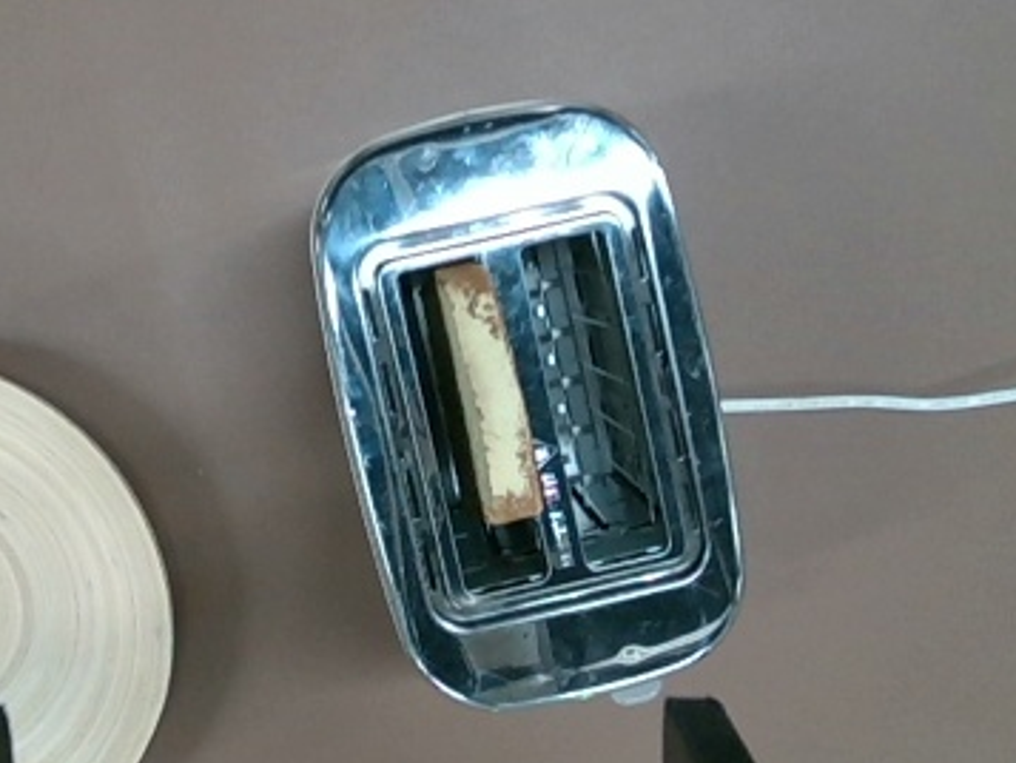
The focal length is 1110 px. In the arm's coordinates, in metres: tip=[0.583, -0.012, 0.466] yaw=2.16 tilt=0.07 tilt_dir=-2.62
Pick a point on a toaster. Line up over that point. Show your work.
Toaster: pixel (527, 405)
Where the gripper would land: (378, 434)
Offset right in the picture: about 0.065 m
Offset up in the picture: about 0.005 m
Picture right, in the arm's axes = (cos(yaw), sin(yaw)) = (cos(2.16), sin(2.16)) = (-0.556, 0.831)
Picture up, in the arm's axes = (-sin(yaw), cos(yaw)) = (-0.831, -0.556)
Move = offset right * picture right + offset up * picture up = 0.065 * (-0.556, 0.831) + 0.005 * (-0.831, -0.556) = (-0.040, 0.051) m
Target = tip + move = (0.583, -0.012) + (-0.040, 0.051) = (0.543, 0.039) m
Length of the move = sqrt((-0.040)^2 + 0.051^2) = 0.065 m
Lined up before moving (within 0.02 m)? 0.065 >= 0.02, so no
